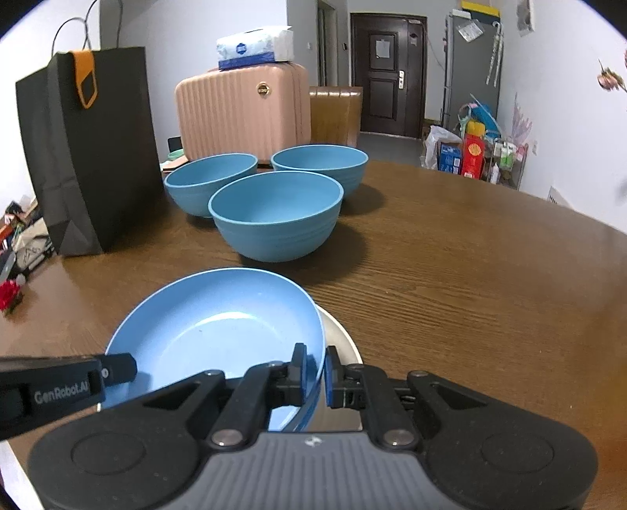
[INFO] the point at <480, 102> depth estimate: 213.1 centimetres
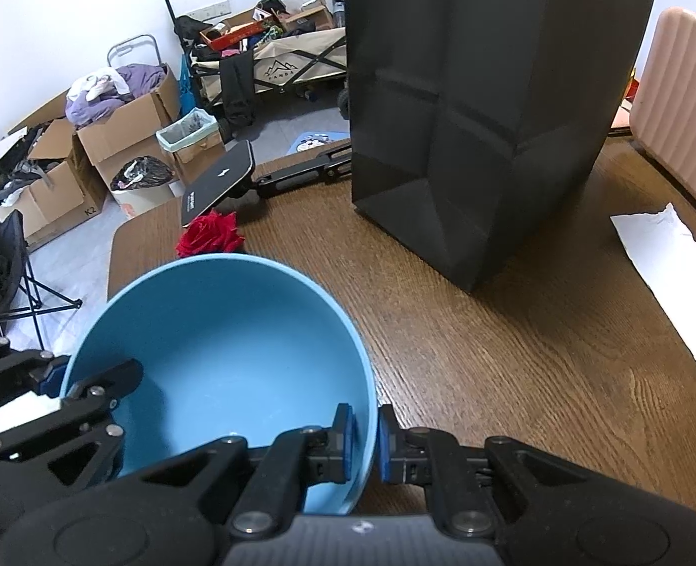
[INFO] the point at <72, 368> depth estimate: 13.3 centimetres
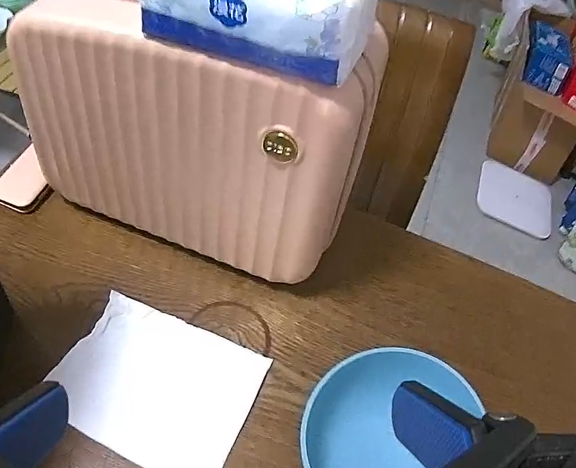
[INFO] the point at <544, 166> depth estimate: 182.2 centimetres
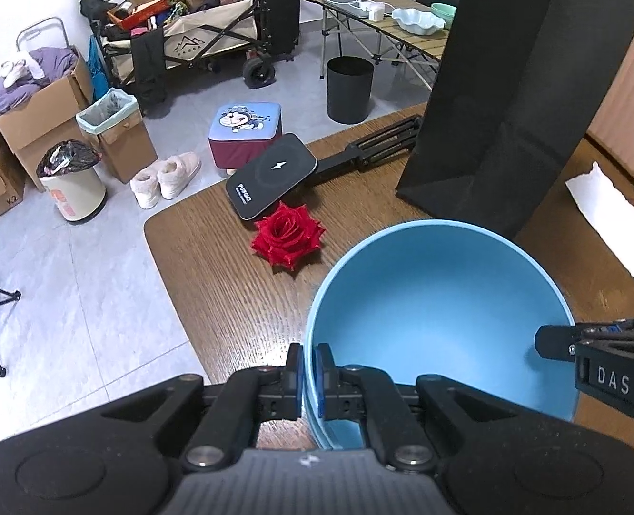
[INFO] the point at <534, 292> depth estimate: 18.1 centimetres
